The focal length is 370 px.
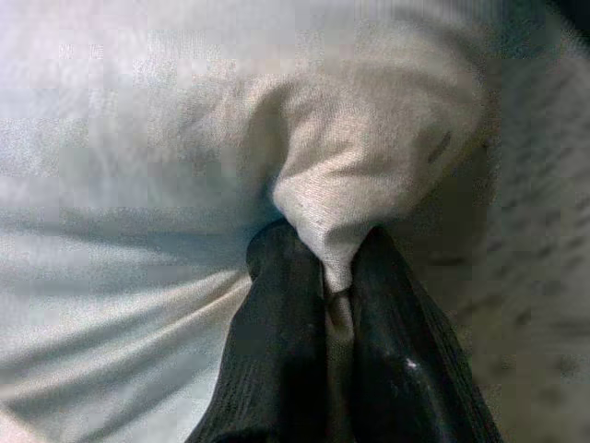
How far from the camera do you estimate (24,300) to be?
0.104 metres

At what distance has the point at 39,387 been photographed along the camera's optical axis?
106 mm

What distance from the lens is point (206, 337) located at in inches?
3.94

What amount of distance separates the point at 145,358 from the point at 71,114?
6.3 centimetres

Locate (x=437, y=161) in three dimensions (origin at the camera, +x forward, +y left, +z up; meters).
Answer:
(0.084, -0.031, 0.012)

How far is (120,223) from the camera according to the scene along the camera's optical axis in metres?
0.091

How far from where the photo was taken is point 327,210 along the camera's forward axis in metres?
0.068

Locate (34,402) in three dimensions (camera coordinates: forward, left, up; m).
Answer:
(0.108, 0.075, -0.053)

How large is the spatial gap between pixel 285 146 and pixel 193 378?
0.070 m

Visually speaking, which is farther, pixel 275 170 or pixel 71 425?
pixel 71 425

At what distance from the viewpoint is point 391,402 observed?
0.194 ft

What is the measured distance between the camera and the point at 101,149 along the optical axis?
3.24 inches

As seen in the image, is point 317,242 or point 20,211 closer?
point 317,242

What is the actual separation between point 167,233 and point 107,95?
34 mm

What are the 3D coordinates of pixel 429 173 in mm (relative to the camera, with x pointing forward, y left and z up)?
(82, -29, 9)

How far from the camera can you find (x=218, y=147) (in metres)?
0.079

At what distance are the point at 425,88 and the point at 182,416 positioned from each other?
103 millimetres

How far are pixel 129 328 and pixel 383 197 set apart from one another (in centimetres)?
7.5

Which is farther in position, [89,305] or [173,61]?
[89,305]

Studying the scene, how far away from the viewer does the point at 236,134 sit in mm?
91

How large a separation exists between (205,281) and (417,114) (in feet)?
0.213
